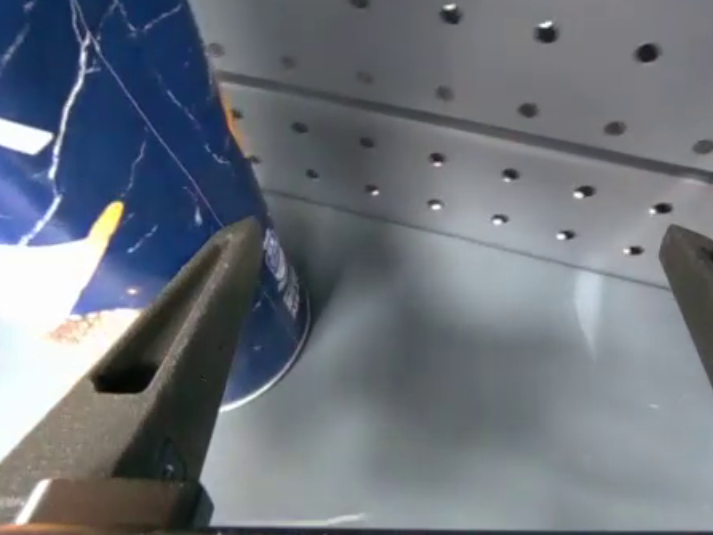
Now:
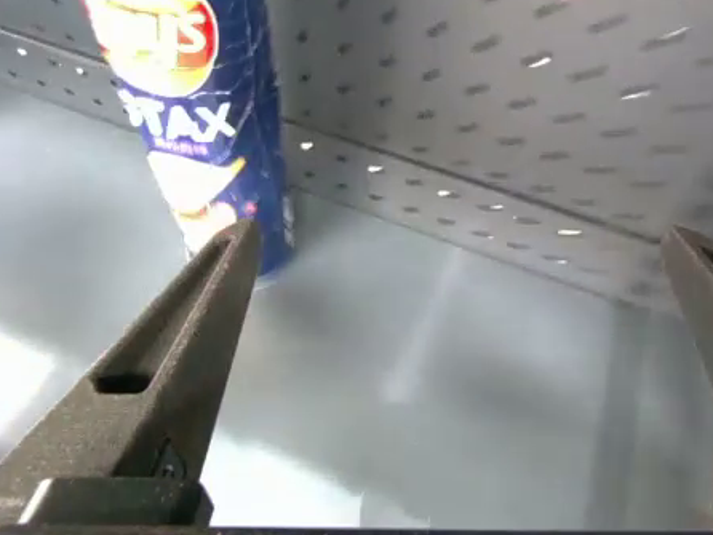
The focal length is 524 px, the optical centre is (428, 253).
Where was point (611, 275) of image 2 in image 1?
out of view
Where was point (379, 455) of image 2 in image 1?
out of view
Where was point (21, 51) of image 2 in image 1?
out of view
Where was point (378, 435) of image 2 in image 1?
out of view
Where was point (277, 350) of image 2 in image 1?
[298, 514]
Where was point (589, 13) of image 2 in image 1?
out of view
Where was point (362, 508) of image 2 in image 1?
out of view
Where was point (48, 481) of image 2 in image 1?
on the gripper
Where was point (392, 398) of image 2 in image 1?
out of view
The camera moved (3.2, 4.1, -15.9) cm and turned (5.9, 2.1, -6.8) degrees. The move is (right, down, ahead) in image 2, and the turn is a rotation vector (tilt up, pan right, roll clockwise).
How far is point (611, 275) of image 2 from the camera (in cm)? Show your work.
Same point in image 1: out of view, so can't triangulate
Depth ≈ 34.6 cm
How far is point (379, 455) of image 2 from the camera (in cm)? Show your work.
Same point in image 1: out of view, so can't triangulate
Depth ≈ 29.0 cm
